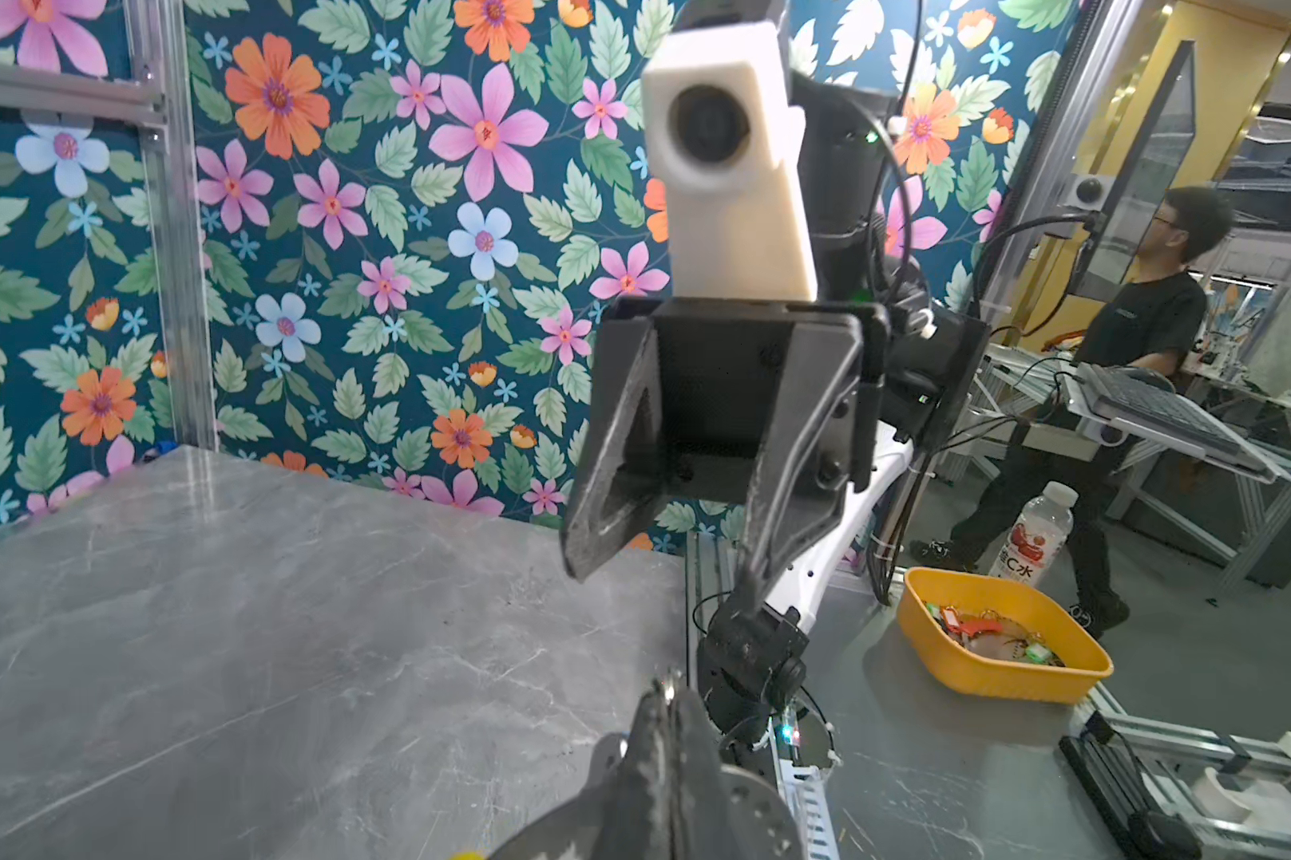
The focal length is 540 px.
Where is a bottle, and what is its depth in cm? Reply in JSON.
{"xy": [1043, 526], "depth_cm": 81.3}
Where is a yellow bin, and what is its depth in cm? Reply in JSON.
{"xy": [973, 676], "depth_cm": 64.0}
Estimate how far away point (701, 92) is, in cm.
14.3
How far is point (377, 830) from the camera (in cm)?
39.6
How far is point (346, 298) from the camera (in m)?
0.72
